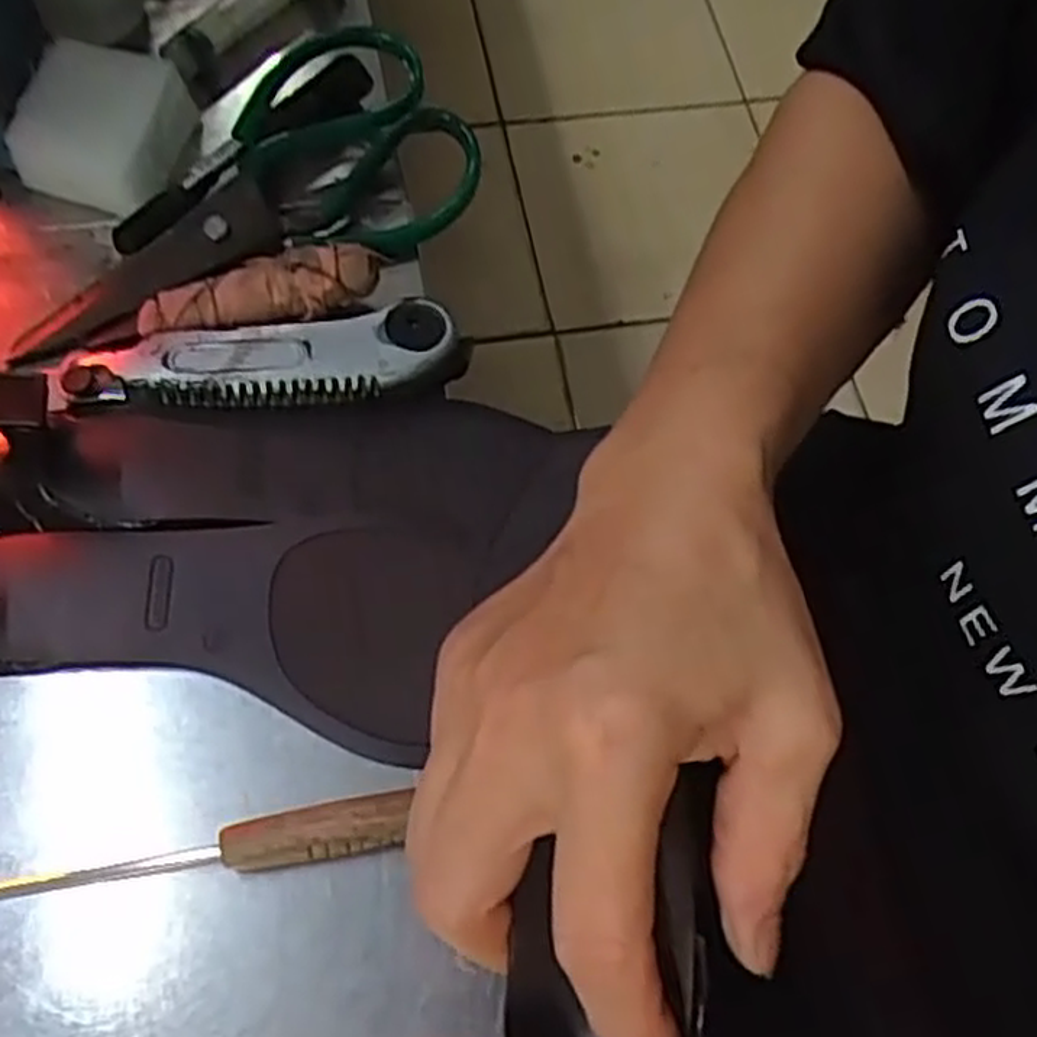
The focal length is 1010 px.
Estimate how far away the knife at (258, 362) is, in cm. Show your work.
Edges: (50, 396), (462, 338)
True size parallel to the image plane ≈ 16.0 cm
Size in the image = √((462 − 50)² + (396 − 338)²) = 416 px
Distance from the camera = focal length × true size / size in the image = 1010 × 16.0 / 416 = 38.8 cm
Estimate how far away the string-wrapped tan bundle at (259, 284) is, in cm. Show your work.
Edges: (144, 305), (379, 281)
True size parallel to the image plane ≈ 9.3 cm
Size in the image = √((379 − 144)² + (305 − 281)²) = 236 px
Distance from the camera = focal length × true size / size in the image = 1010 × 9.3 / 236 = 39.8 cm
